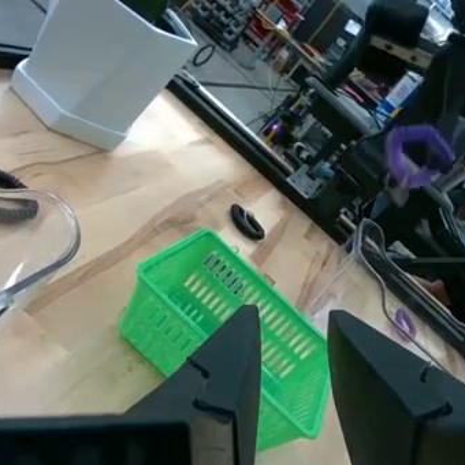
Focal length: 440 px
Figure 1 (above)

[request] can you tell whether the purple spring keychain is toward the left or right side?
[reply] right
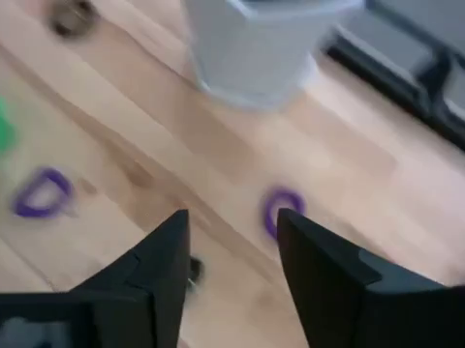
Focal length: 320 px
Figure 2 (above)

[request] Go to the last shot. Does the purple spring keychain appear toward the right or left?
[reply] left
